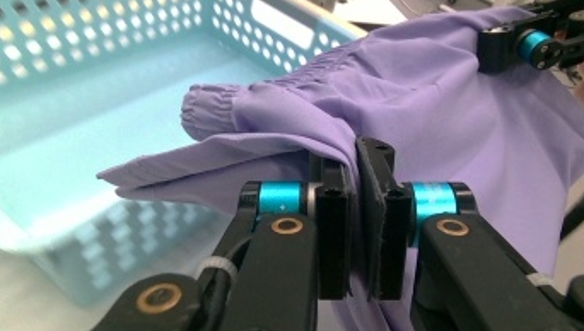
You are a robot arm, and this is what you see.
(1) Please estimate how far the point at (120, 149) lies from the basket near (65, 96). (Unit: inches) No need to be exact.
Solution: ~3 inches
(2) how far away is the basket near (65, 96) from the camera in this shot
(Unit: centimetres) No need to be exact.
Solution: ~33 centimetres
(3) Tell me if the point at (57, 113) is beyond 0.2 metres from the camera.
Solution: Yes
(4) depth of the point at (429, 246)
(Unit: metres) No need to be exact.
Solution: ~0.07 metres
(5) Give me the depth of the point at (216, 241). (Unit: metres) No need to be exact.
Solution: ~0.26 metres
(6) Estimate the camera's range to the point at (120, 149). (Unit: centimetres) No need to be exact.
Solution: ~30 centimetres
